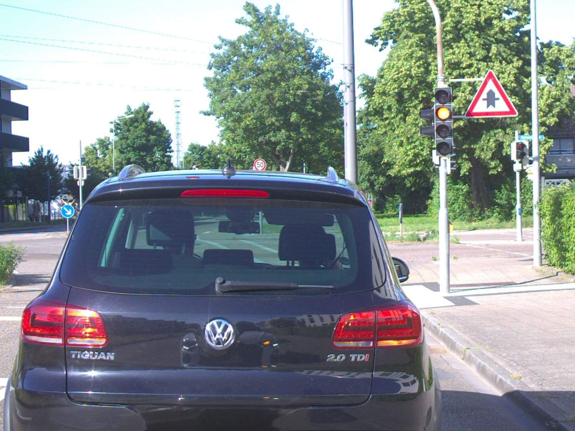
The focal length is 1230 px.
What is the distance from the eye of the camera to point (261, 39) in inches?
2703

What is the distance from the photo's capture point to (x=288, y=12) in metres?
68.7

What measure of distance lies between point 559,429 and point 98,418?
14.0 ft

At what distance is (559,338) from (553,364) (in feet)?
6.43

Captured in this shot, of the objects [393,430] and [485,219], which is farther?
[485,219]

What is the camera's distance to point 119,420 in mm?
4635

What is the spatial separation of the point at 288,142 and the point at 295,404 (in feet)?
246

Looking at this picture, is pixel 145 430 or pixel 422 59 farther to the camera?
pixel 422 59

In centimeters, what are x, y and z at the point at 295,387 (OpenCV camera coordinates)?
(3, 64, 464)

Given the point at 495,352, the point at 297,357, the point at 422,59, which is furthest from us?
the point at 422,59

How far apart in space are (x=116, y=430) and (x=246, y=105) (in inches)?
2491

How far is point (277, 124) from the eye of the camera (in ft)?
224

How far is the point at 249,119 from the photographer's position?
67.4 metres

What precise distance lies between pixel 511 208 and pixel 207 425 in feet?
152

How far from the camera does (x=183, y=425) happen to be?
15.4 feet

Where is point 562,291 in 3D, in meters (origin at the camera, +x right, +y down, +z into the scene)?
(4.24, 1.16, 18.93)

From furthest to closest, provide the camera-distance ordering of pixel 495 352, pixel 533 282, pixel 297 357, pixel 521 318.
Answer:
1. pixel 533 282
2. pixel 521 318
3. pixel 495 352
4. pixel 297 357

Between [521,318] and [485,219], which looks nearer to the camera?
[521,318]

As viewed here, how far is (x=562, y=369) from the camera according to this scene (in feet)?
34.6

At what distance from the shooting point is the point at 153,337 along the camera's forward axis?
15.2 feet

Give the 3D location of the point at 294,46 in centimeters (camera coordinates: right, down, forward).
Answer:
(35, -904, 6606)

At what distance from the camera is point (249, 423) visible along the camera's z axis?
4668mm

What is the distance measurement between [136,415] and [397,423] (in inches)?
38.7
